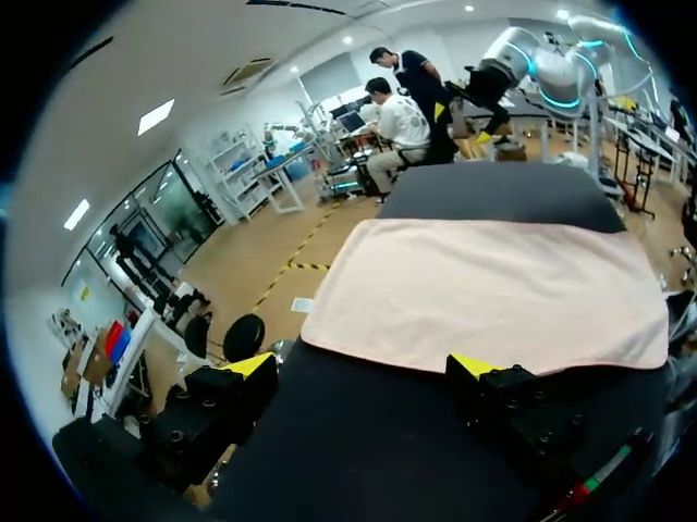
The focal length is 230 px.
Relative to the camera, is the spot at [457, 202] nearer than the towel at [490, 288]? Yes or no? No
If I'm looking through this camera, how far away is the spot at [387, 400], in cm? 27.2 cm
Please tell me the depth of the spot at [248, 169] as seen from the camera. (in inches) 138.8 in
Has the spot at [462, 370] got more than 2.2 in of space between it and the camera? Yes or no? Yes
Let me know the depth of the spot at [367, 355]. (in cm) 32.8 cm
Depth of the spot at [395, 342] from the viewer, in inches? 12.9 in
